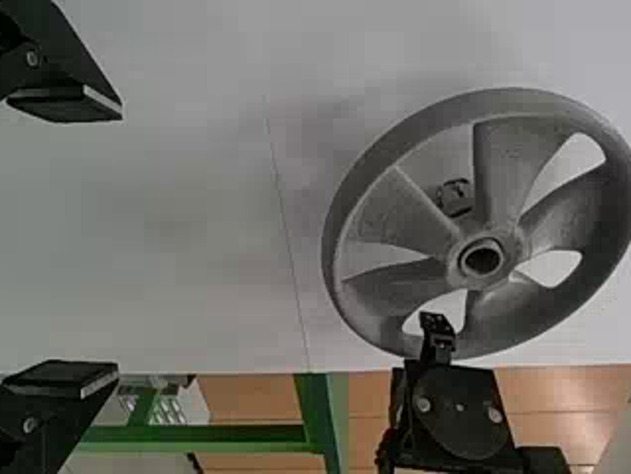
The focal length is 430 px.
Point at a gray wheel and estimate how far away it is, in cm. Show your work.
Pixel: (474, 247)
Edge pixels: (331, 297), (627, 148)
Span in pixels = √((627 − 331)² + (297 − 148)²) = 331 px
Actual span ≈ 26.1 cm
Distance from the camera = focal length × actual span / span in pixels = 430 × 26.1 / 331 = 33.9 cm
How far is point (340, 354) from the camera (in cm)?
64.3
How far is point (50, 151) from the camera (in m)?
0.481
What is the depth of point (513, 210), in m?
0.362
